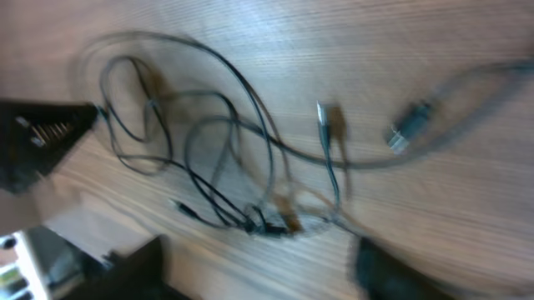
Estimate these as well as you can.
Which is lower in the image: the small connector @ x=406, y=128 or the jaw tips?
The jaw tips.
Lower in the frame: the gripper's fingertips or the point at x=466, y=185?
The gripper's fingertips.
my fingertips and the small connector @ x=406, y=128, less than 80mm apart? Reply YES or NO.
NO.
